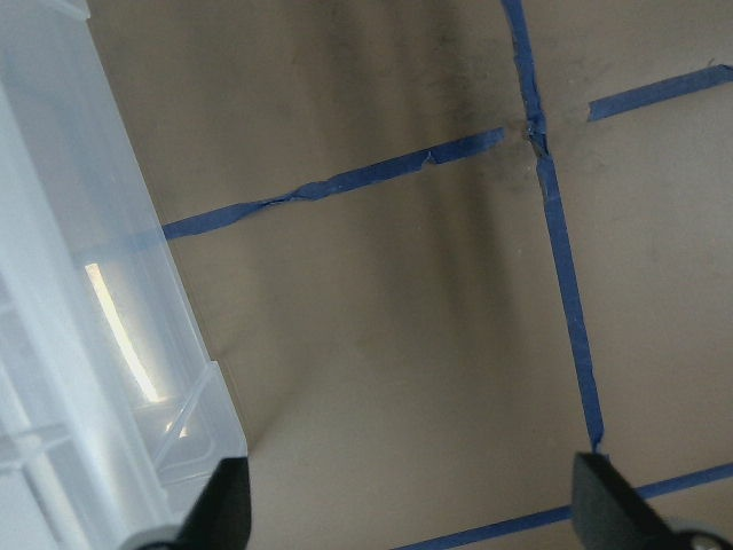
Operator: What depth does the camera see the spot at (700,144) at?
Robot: 287 mm
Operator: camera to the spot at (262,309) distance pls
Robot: 306 mm
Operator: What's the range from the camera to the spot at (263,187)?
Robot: 289 mm
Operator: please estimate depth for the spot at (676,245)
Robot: 300 mm
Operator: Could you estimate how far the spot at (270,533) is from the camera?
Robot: 341 mm
